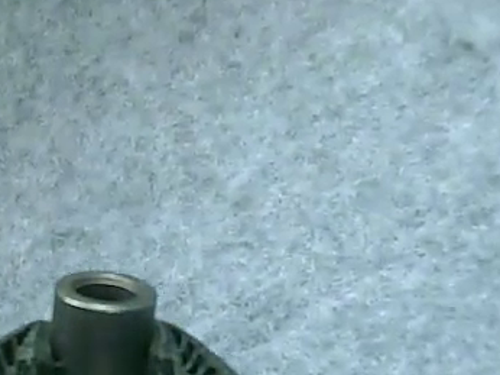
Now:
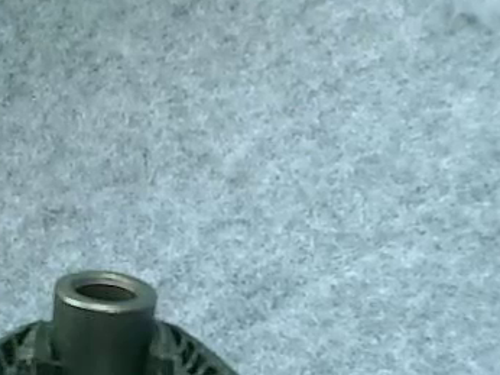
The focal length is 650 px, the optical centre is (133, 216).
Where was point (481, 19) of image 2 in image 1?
[478, 46]
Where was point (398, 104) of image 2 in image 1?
[397, 130]
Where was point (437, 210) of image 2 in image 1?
[435, 233]
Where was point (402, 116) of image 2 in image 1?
[401, 141]
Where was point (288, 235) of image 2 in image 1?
[290, 257]
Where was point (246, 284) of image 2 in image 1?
[249, 306]
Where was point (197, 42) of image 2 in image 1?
[202, 68]
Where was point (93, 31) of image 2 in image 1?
[100, 56]
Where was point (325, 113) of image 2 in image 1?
[327, 138]
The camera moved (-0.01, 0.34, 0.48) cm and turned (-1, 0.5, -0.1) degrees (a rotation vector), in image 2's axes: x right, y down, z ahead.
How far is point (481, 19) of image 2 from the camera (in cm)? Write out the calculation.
Match in image 1: (478, 46)
Lens distortion: small
With the camera's turn undone = (478, 46) rotated by (1, -0.5, 0.1) degrees = (473, 35)
Parallax in y = 35 - 19 = 16 px
Pixels from centre = 35 - 216 = -181 px
Depth = (focal length * move down - pixels from centre * move ahead) / parallax = (650 * 0.34 - (-181) * 0.48) / 16 = (221 - (-86.88)) / 16 = 307.88 / 16 = 19.2 cm
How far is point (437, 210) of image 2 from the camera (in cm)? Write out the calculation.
Match in image 1: (435, 233)
Lens distortion: small
With the camera's turn undone = (435, 233) rotated by (1, -0.5, 0.1) degrees = (428, 222)
Parallax in y = 222 - 210 = 12 px
Pixels from centre = 222 - 216 = 6 px
Depth = (focal length * move down - pixels from centre * move ahead) / parallax = (650 * 0.34 - 6 * 0.48) / 12 = (221 - 2.88) / 12 = 218.12 / 12 = 18.2 cm
